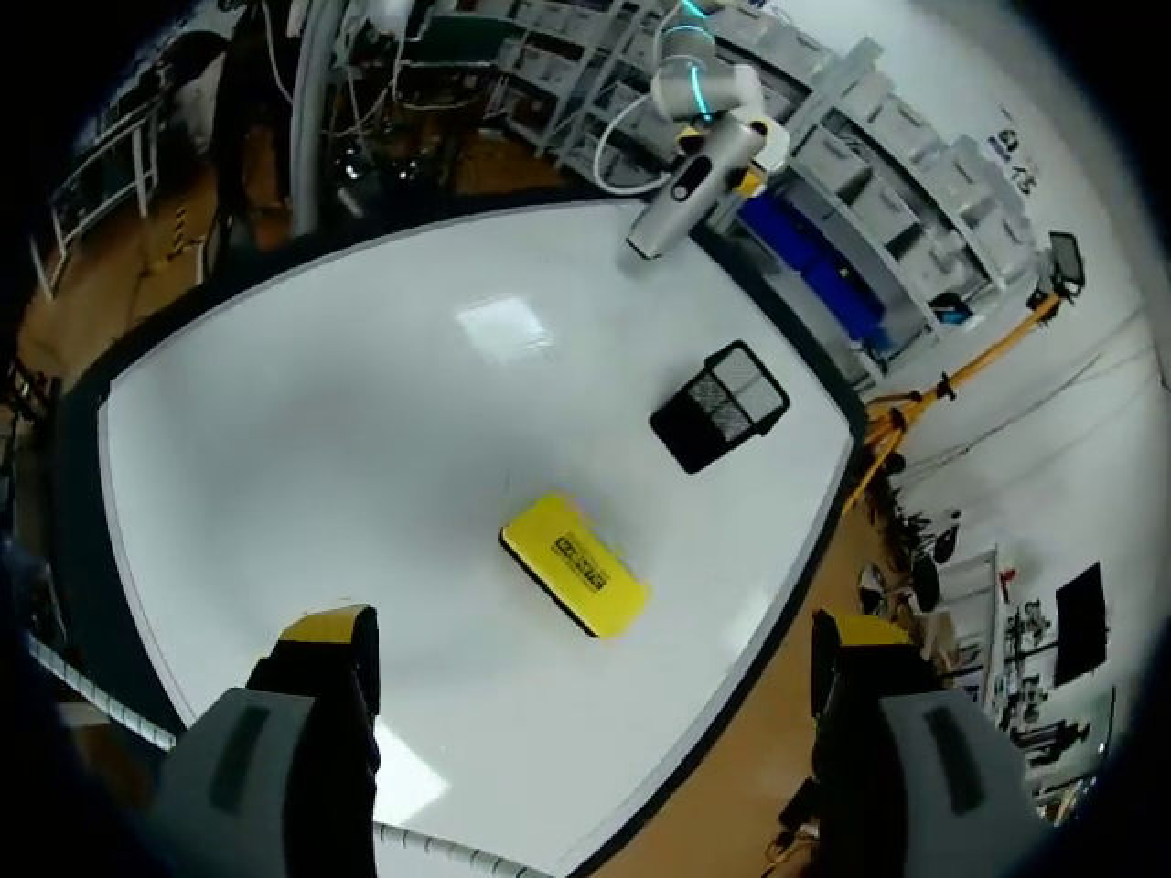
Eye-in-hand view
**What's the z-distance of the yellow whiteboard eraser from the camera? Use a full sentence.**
The z-distance from the camera to the yellow whiteboard eraser is 0.260 meters.

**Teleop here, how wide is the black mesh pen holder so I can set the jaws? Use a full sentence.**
The physical width of the black mesh pen holder comes out to 0.068 meters.

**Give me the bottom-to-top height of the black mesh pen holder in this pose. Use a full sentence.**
As it sits, the black mesh pen holder is 0.097 meters tall.

